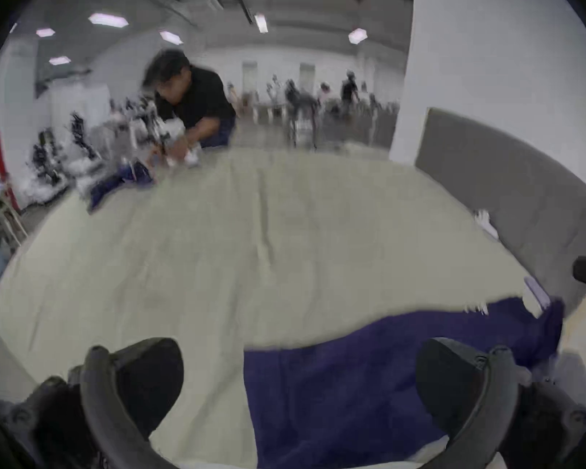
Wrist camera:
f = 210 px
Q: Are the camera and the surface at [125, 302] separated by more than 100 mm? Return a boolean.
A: True
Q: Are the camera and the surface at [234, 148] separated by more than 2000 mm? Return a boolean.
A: False
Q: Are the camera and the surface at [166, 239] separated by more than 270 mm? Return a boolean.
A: True
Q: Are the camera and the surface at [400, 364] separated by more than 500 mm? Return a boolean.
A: False
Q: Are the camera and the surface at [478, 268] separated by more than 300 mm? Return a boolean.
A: True
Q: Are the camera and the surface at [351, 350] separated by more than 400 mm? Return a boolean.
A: False
